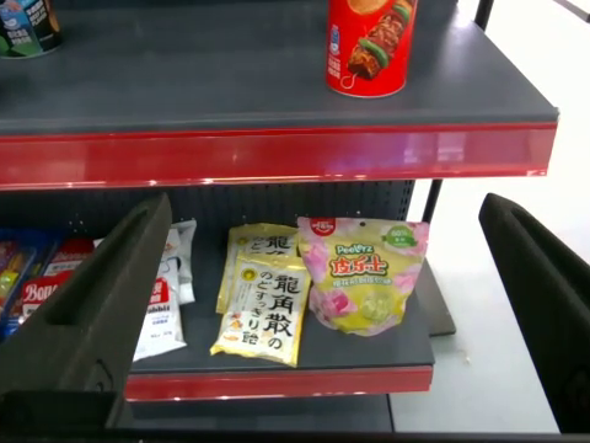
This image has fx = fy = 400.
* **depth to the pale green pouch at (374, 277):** 577 millimetres
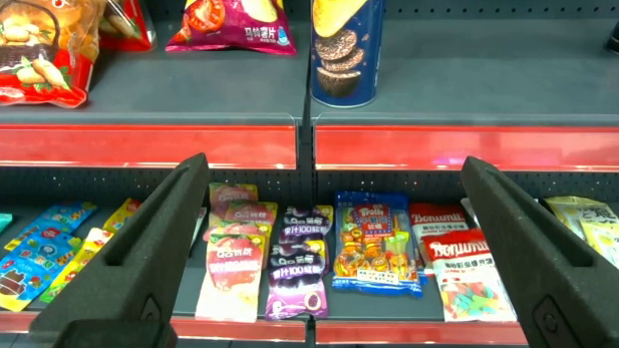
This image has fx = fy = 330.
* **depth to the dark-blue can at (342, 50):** 285 millimetres
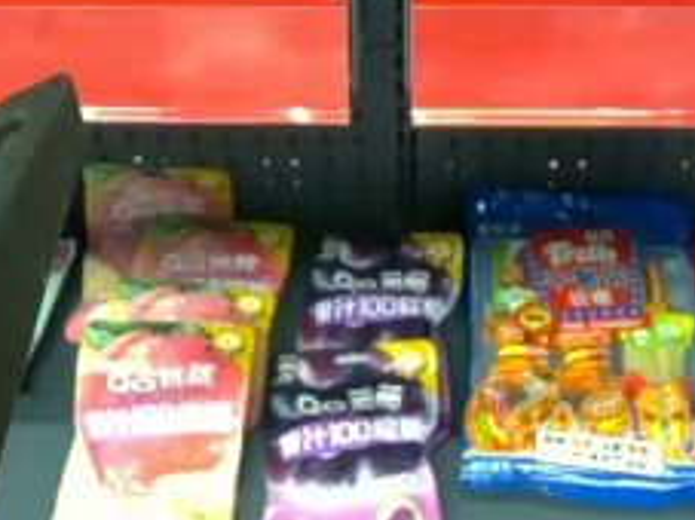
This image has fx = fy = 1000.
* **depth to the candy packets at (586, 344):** 651 millimetres
